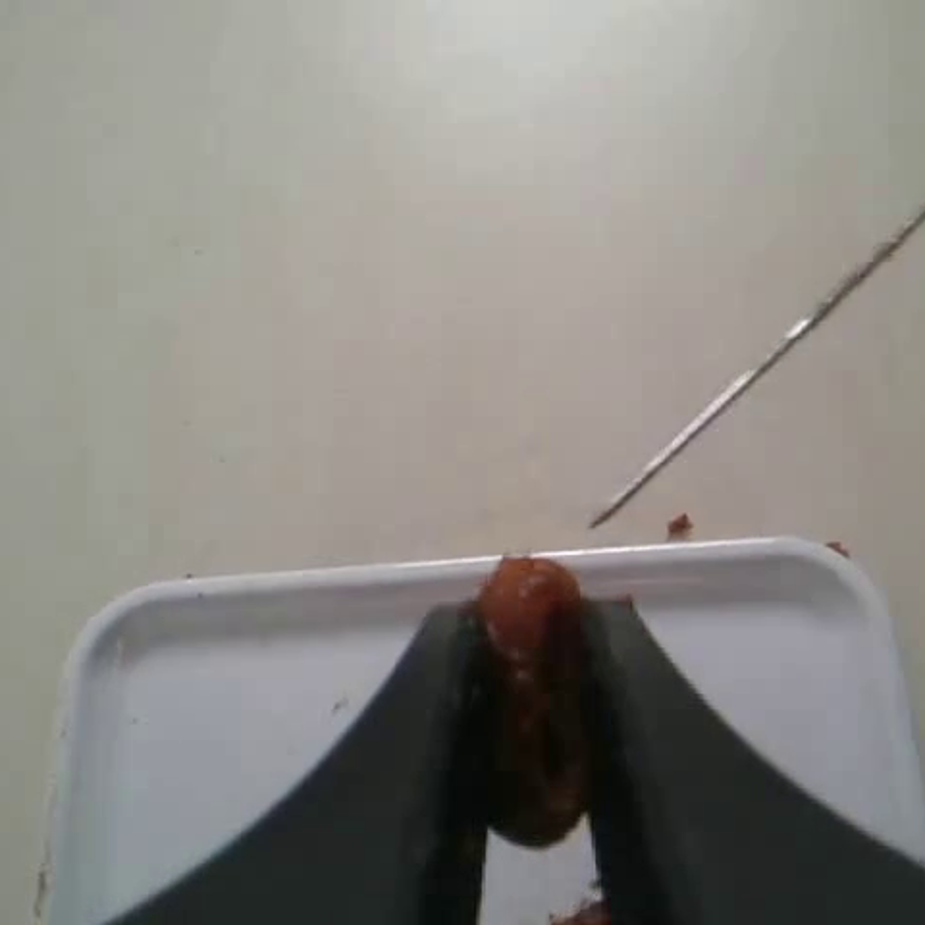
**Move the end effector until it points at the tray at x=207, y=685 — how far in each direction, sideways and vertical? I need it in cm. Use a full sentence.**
Lining the jaws up with the tray requires a translation of 10.1 centimetres left and 11.7 centimetres down.

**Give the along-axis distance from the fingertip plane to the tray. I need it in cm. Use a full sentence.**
The fingertips would draw even with the tray after a forward move of 15.8 centimetres.

